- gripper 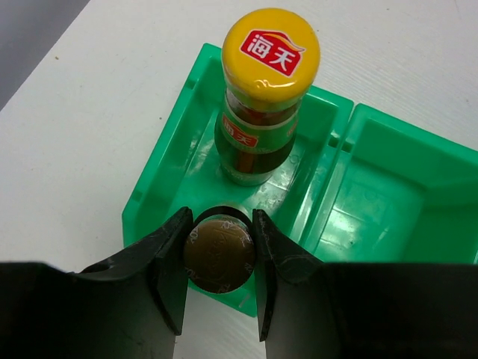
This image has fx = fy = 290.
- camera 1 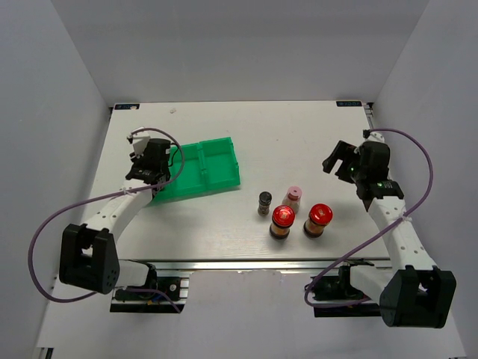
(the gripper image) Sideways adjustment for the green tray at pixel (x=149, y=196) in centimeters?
I'd say 5.6 centimeters to the left.
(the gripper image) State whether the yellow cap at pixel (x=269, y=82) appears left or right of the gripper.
The yellow cap at pixel (x=269, y=82)? right.
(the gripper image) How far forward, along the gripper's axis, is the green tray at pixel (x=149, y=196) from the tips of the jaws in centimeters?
Roughly 4.5 centimeters ahead of the tips.
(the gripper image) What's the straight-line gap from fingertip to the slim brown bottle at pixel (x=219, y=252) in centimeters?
Around 3.6 centimeters, I'd say.
